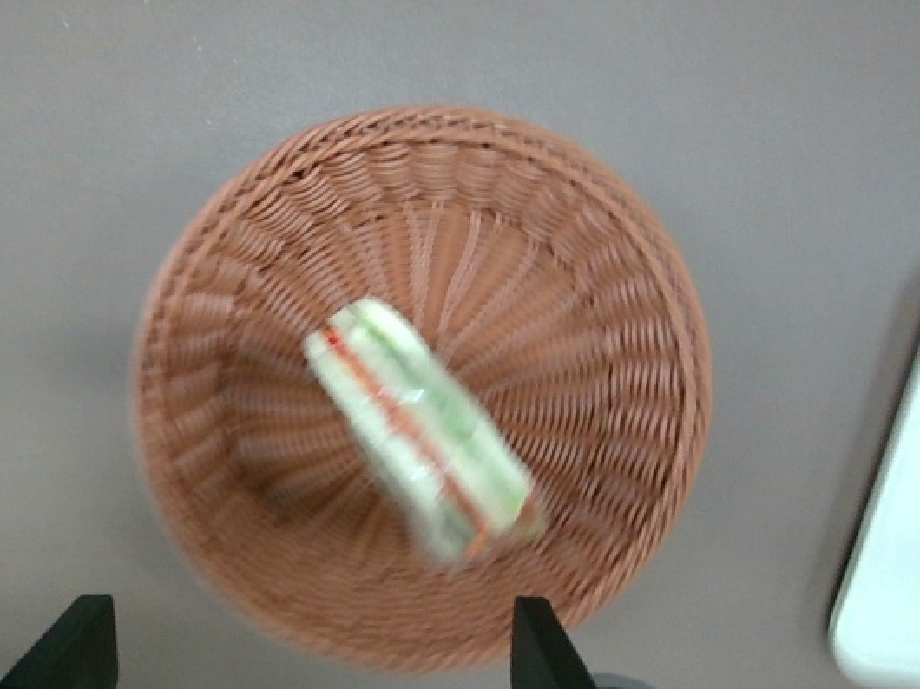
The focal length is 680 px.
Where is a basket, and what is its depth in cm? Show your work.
Pixel: (245, 278)
Edge pixels: (220, 591), (625, 186)
Span in pixels = √((625 - 220)² + (591 - 186)²) = 573 px
Real span ≈ 29.0 cm
Distance from the camera = focal length · real span / span in pixels = 680 · 29.0 / 573 = 34.4 cm
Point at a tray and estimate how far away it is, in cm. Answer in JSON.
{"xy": [882, 573], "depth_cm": 41.1}
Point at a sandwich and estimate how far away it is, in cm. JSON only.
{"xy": [415, 427], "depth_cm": 30.2}
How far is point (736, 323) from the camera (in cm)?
38.3
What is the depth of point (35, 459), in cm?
40.9
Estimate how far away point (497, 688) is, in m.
0.435
